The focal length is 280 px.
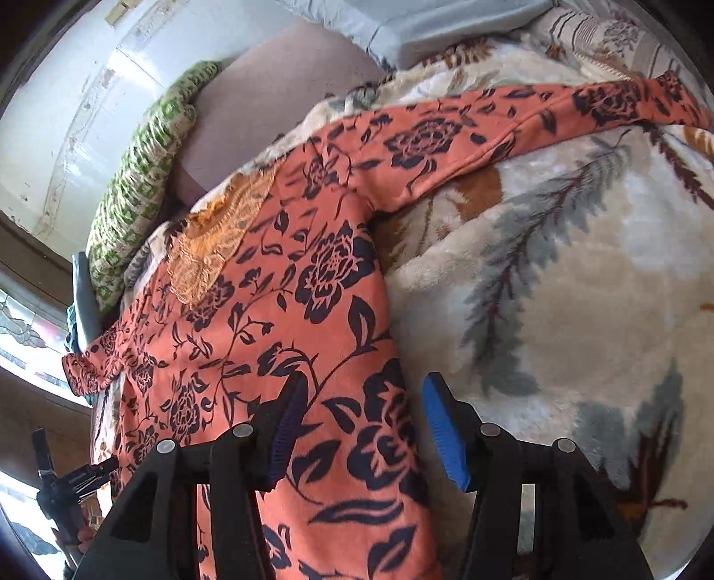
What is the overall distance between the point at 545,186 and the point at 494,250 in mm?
64

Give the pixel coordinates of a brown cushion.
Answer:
(268, 116)

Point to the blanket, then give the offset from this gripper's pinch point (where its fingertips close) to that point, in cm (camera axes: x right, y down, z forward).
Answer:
(558, 312), offset (10.0, -3.2, -1.5)

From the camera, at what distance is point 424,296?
153 mm

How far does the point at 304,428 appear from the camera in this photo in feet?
0.420

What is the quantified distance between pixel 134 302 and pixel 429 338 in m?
0.588

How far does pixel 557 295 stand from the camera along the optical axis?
11.8 centimetres

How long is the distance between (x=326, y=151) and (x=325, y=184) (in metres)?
0.053

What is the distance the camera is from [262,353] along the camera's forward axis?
0.580 ft

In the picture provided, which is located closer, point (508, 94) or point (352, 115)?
point (508, 94)

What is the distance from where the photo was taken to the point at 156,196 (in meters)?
0.400

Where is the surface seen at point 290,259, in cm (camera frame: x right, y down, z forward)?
(-5.9, -3.7, 21.8)

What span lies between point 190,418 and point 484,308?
246 mm

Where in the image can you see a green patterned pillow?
(139, 179)

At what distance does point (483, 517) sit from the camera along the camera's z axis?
0.137 ft

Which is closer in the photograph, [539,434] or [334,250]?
[539,434]

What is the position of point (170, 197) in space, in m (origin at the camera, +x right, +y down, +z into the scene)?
(-0.411, -0.231, 0.451)

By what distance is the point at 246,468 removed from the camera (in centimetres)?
6.0

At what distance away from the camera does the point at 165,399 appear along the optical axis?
9.23 inches

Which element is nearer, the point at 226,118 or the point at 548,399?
the point at 548,399
